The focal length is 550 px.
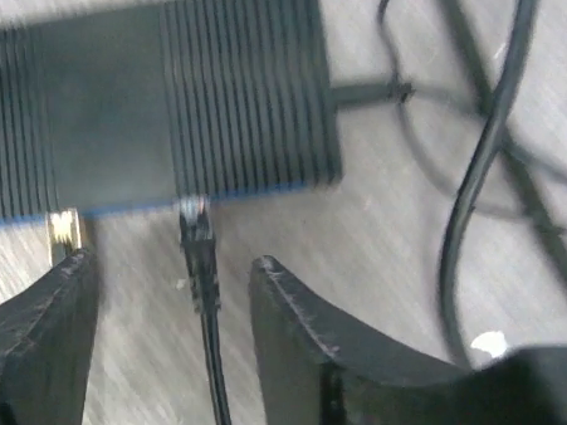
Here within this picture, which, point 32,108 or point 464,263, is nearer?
point 32,108

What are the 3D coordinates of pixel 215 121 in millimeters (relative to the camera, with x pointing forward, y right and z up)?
(165, -21, 28)

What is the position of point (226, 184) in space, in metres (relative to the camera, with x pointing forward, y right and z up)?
(0.166, -0.018, 0.009)

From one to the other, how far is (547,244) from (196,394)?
125 millimetres

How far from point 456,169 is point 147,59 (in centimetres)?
10.8

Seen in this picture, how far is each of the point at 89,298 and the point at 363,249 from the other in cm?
9.7

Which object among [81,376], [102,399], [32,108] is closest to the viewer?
[81,376]

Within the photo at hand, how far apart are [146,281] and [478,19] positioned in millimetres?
144

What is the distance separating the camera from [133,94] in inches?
6.47

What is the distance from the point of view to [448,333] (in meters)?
0.19

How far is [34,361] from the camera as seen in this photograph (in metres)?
0.08

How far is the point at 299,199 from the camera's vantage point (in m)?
0.19

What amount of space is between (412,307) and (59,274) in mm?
120

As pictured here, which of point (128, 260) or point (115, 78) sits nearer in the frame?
point (115, 78)

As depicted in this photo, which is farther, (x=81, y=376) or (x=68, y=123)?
(x=68, y=123)

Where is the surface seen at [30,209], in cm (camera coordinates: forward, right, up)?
(16.3, -8.1, 0.1)

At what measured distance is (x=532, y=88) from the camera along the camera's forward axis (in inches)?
7.68

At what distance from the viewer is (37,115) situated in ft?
0.54

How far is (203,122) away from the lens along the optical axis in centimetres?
16.5

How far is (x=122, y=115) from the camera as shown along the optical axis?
16.4cm

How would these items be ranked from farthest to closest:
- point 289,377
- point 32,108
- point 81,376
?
point 32,108 → point 81,376 → point 289,377

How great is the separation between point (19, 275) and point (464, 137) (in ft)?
0.53

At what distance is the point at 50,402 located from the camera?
0.09 metres
